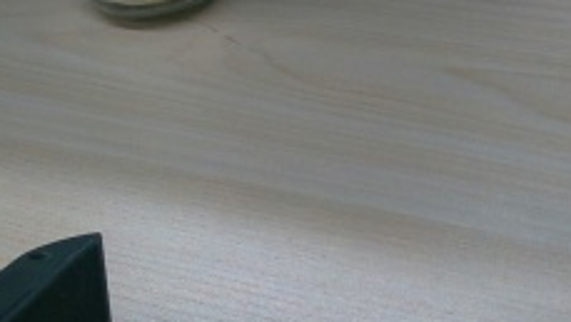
**Question:** i need the depth for the spot at x=183, y=250
Measure in centimeters.
**Answer:** 19.1 cm

**Question:** i need the depth for the spot at x=173, y=165
Measure in centimeters.
**Answer:** 22.3 cm

**Question:** i need the depth for the spot at x=280, y=21
Measure in centimeters.
**Answer:** 29.8 cm

**Question:** i need the depth for the spot at x=457, y=141
Measure in centimeters.
**Answer:** 22.5 cm

**Question:** i need the depth for the spot at x=475, y=208
Measure in centimeters.
**Answer:** 19.9 cm

